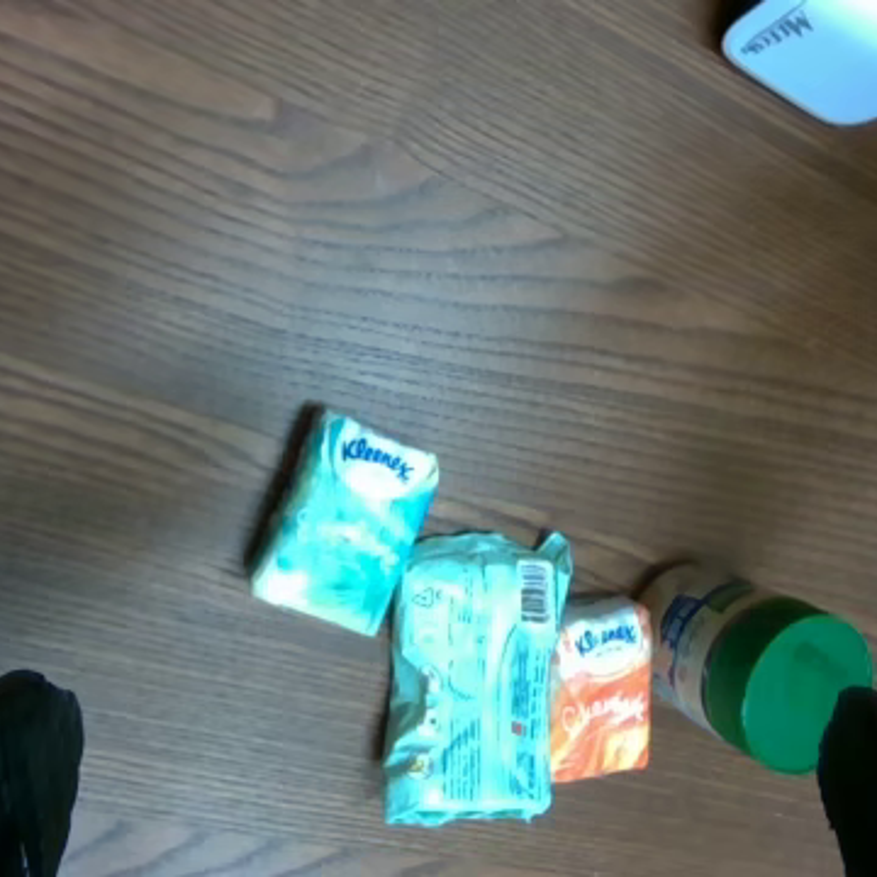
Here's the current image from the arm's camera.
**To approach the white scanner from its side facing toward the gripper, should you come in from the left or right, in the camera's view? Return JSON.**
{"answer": "left"}

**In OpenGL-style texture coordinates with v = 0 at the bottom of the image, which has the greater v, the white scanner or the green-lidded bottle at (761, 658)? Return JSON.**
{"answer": "the white scanner"}

